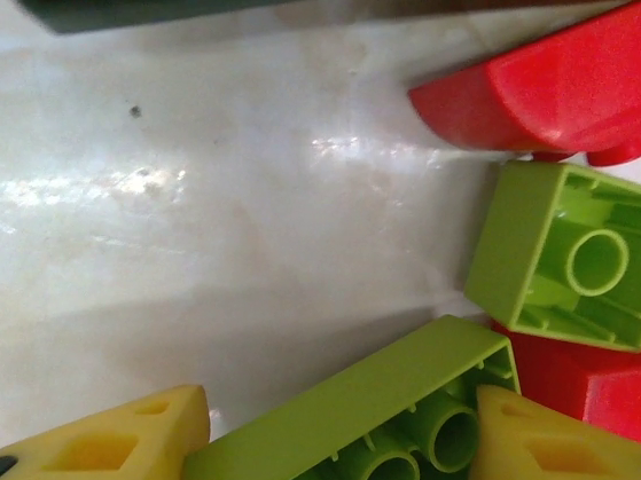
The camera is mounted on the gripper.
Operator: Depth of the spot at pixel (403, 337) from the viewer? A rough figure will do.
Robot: 10 centimeters
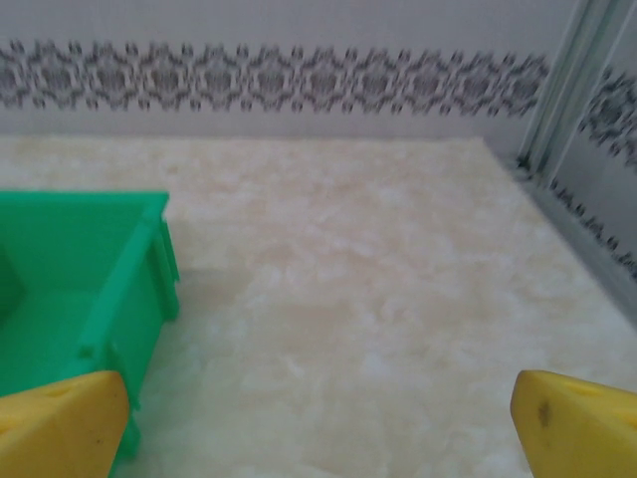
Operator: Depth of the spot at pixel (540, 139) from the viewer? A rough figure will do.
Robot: 48 centimeters
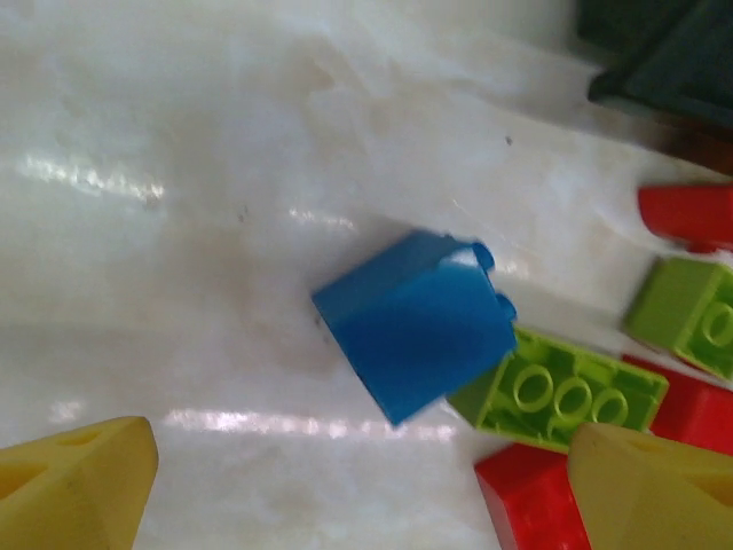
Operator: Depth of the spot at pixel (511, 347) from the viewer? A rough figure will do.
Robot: 11 centimeters
